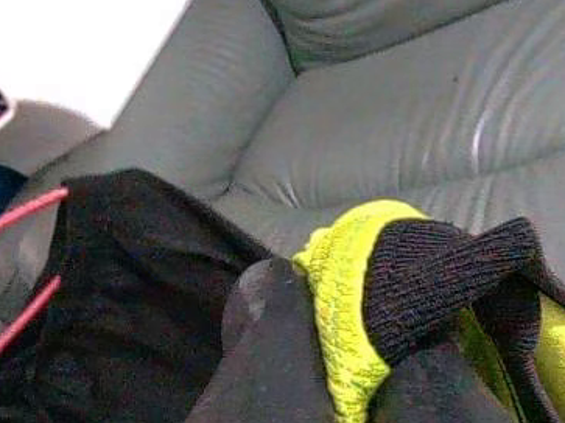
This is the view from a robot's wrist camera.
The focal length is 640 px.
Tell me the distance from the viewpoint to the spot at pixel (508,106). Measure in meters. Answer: In camera coordinates, the spot at pixel (508,106) has a depth of 0.652m.
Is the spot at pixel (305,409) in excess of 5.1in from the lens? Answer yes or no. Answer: No
